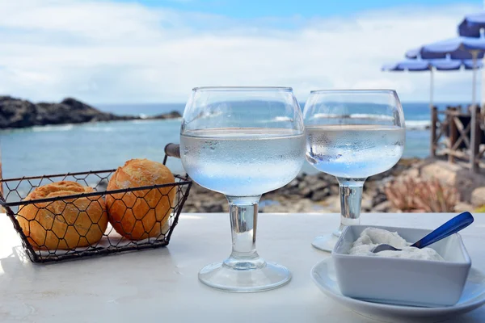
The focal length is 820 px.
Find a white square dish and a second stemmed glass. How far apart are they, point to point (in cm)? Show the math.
White square dish: pixel (402, 270), depth ≈ 58.2 cm
Second stemmed glass: pixel (243, 168), depth ≈ 64.2 cm
Difference in the image plane ≈ 13.3 cm
Depth difference = 64.2 - 58.2 = 6.0 cm
Distance = √(difference in the image plane² + depth difference²) = √(13.3² + 6.0²) = 14.6 cm
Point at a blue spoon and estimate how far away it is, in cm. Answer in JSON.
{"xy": [436, 233], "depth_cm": 65.6}
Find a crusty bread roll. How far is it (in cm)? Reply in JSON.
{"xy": [63, 217], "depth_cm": 74.4}
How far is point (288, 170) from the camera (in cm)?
65.9
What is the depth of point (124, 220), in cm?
77.7
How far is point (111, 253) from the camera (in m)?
0.766
